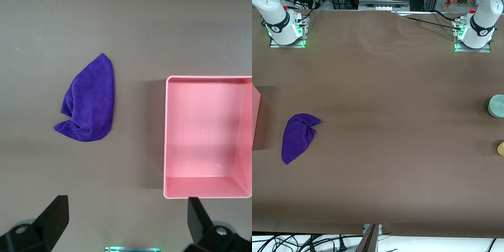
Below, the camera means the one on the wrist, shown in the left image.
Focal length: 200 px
[request] Straight-line distance, the cloth at x=87, y=102 to the spot at pixel x=129, y=61, in cm?
[reply] 15.9 centimetres
[request] what's the real distance the spot at pixel x=246, y=106 to the spot at pixel x=125, y=74
I need it in cm.
[reply] 34.3 centimetres
[request] Roughly how far is the spot at pixel x=12, y=12 from the spot at pixel x=240, y=137 in the actual scene, in cm?
[reply] 69.9 centimetres
